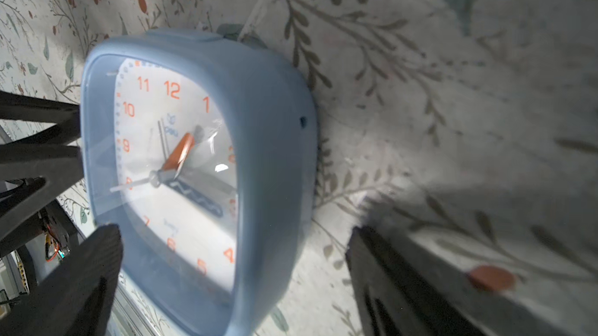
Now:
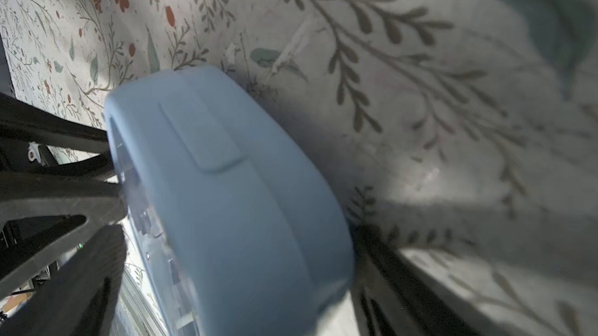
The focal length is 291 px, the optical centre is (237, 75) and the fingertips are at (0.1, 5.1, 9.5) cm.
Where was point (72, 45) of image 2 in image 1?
[46, 44]
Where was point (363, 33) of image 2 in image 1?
out of view
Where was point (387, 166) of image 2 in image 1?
[338, 117]
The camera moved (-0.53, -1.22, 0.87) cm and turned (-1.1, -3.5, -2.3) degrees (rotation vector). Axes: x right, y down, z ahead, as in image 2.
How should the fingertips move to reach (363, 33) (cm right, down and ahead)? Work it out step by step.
In image 1: out of view, so can't triangulate
Depth: about 8.0 cm
Right of the camera = (x - centre x) * depth / focal length = (363 - 237) * 8.0 / 291 = 3.5 cm
Down from the camera = (y - centre y) * depth / focal length = (33 - 75) * 8.0 / 291 = -1.2 cm
Offset = (right, down, depth) - fingertips = (3.5, -1.2, 8.0) - (0.1, 5.1, 9.5) = (3.4, -6.3, -1.5) cm
Between the fingers? no
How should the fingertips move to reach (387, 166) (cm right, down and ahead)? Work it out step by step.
In image 1: (338, 117)
Lens distortion: small
Corrected for the turn = (338, 117) rotated by (1.1, 3.5, 2.3) degrees = (356, 117)
Parallax in y = 117 - 166 = -49 px
Pixels from centre = 117 - 75 = 42 px
Depth = (focal length * move down - pixels from centre * move ahead) / parallax = (291 * (-1.22) - 42 * 0.87) / (-49) = (-355.02 - 36.54) / (-49) = -391.56 / (-49) = 8.0 cm
Right of the camera: about 4.2 cm
Down from the camera: about 2.3 cm
Offset = (right, down, depth) - fingertips = (4.2, 2.3, 8.0) - (0.1, 5.1, 9.5) = (4.1, -2.8, -1.5) cm
Between the fingers? no
